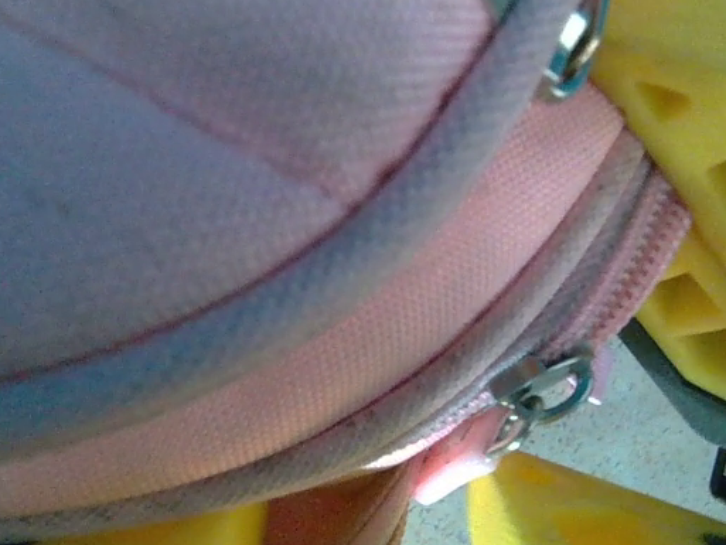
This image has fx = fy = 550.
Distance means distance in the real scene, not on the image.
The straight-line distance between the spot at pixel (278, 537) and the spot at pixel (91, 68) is 7.2cm.
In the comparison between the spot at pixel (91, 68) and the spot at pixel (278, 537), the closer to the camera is the spot at pixel (91, 68).
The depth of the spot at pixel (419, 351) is 6.1cm.
